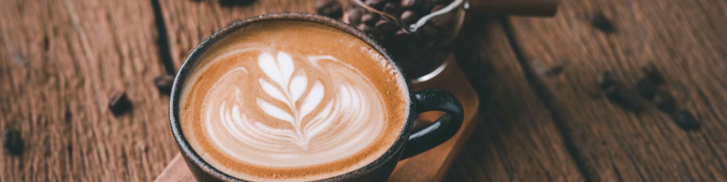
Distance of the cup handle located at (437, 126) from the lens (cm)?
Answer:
25.8 centimeters
